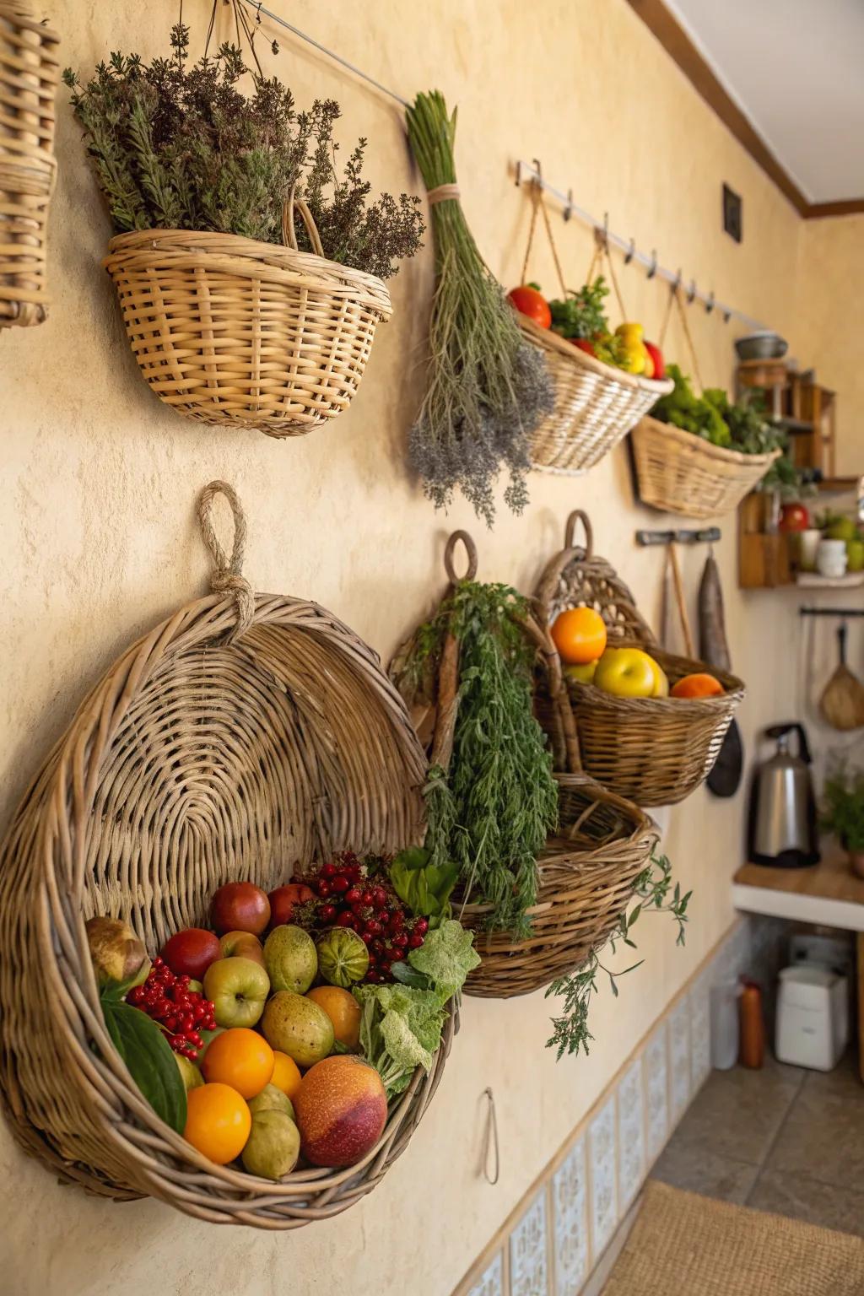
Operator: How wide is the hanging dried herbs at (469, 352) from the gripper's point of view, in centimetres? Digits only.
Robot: 14.7
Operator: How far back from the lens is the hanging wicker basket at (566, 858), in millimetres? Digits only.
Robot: 2091
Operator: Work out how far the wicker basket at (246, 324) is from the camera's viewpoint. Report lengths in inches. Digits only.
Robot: 65.1
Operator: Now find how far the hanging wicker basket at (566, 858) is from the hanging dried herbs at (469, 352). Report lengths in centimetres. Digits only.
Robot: 67.9
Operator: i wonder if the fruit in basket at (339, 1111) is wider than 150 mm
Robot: no
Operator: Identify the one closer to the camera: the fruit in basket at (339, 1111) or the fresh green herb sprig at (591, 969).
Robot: fruit in basket
